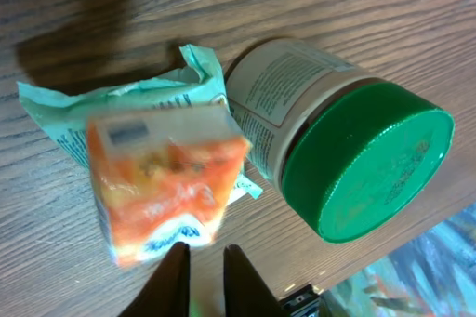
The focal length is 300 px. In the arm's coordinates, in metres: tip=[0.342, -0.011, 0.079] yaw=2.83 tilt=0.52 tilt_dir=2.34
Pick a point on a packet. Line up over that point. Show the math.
Packet: at (166, 166)
Where the gripper would land: (180, 205)
Gap right in the image ~ -0.002 m
Gap up in the image ~ 0.016 m
Image right, in the arm's axes = (cos(yaw), sin(yaw)) = (cos(2.83), sin(2.83)) = (-0.952, 0.307)
Image up, in the arm's axes = (-sin(yaw), cos(yaw)) = (-0.307, -0.952)
Move = gap right * image right + gap up * image up = -0.002 * (-0.952, 0.307) + 0.016 * (-0.307, -0.952) = (-0.003, -0.016) m
Target = tip + move = (0.342, -0.011) + (-0.003, -0.016) = (0.339, -0.027) m
Length of the move = sqrt((-0.003)**2 + (-0.016)**2) = 0.016 m
Lined up to begin with (within 0.02 m)? 0.016 < 0.02, so yes
